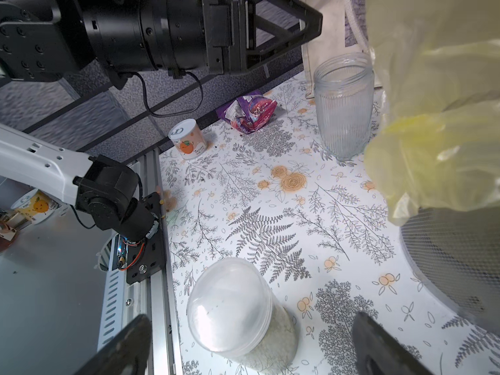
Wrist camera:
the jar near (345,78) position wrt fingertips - right: 135 mm / up: 90 mm / forward: 292 mm
